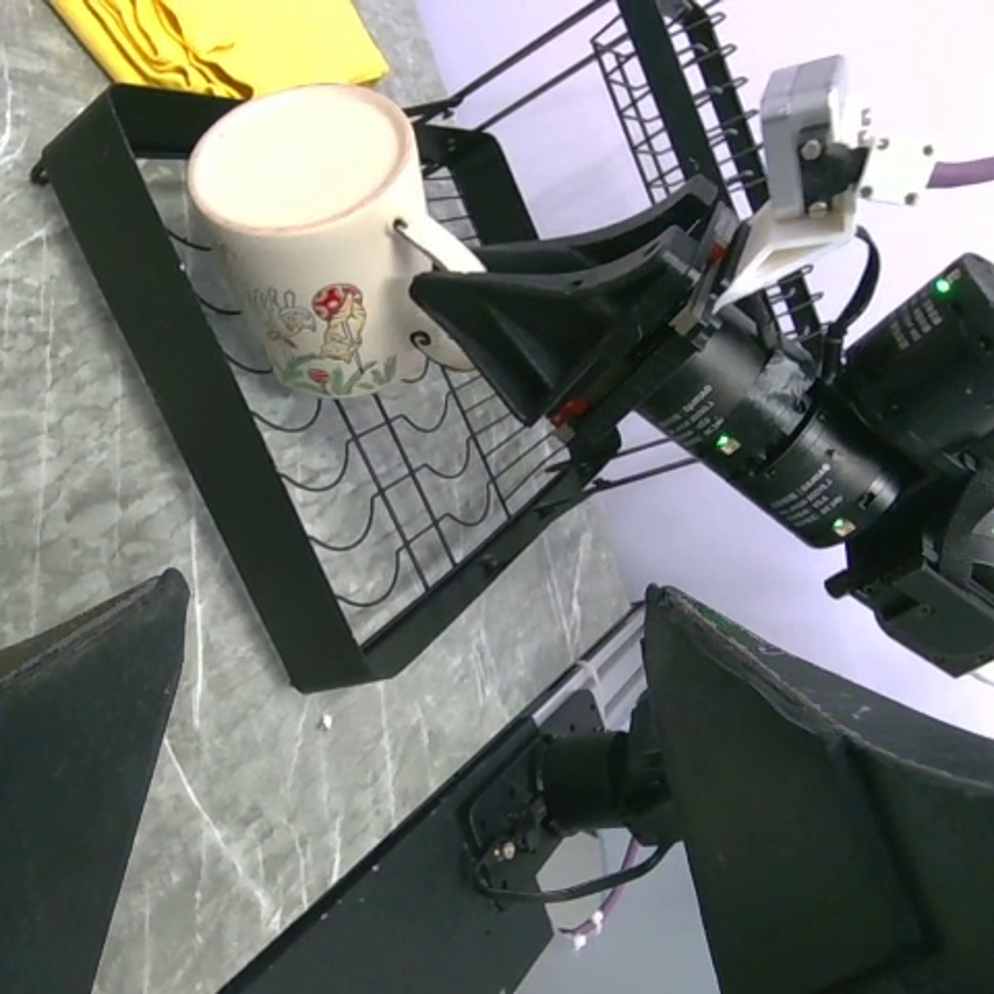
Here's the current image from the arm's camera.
Q1. How far do I shift left or right to line up with the mug? Answer in cm.
A1. 5.5 to the left

Q2. fingertips—the handle @ [444, 249] distance? Answer in cm. Leave out the unit.
A2. 23.1

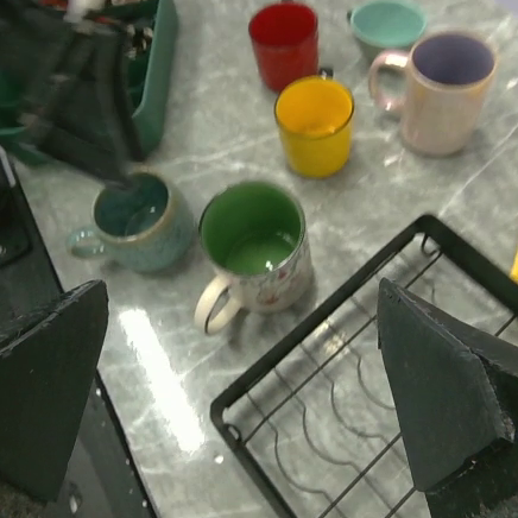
Q3. How far do I shift left or right to line up with the grey-teal mug @ [160, 221]? Answer in cm.
A3. 9.5 to the left

Q4. fingertips—the handle @ [212, 324] distance? Answer in cm. Leave out the unit.
A4. 31.2

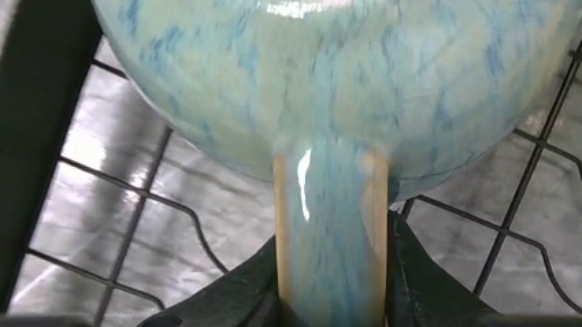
Q5. How far do I shift left or right to line up with the dish rack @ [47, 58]? Answer in cm.
A5. 8.8 to the left

Q6. fingertips—the grey-teal mug distance? Answer in cm. Leave out the unit.
A6. 7.8

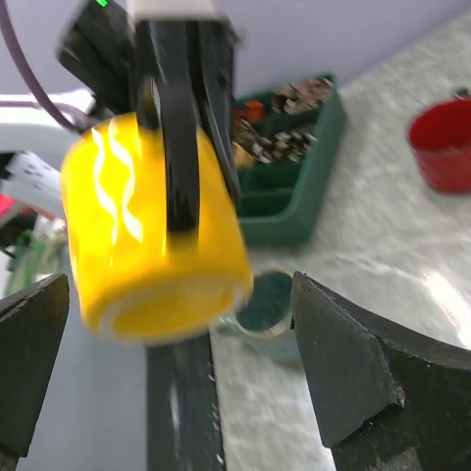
Q7. How far do I shift left or right to line up with the yellow mug? Answer in cm.
A7. 0.9 to the left

